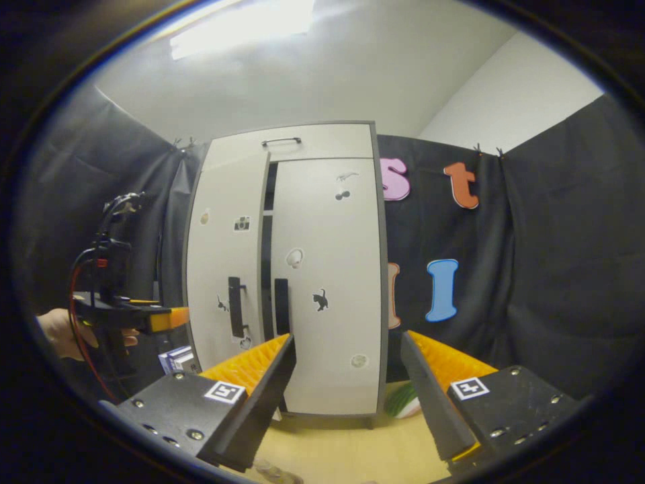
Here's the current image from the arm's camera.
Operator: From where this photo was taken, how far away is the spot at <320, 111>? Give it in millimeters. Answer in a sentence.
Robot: The estimated depth of the spot at <320, 111> from the camera is 1990 millimeters.
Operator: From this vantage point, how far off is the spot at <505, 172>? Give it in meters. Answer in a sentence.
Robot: The camera sees the spot at <505, 172> at a depth of 0.851 meters.
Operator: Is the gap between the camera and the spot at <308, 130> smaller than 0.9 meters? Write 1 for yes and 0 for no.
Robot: 1
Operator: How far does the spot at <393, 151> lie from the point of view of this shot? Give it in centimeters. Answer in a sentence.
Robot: Looking through the camera, the spot at <393, 151> is about 91.5 centimeters away.
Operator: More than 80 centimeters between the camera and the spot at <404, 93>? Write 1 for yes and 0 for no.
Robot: 1
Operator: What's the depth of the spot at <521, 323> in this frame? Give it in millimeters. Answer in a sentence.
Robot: The spot at <521, 323> appears at a camera distance of 633 millimeters.
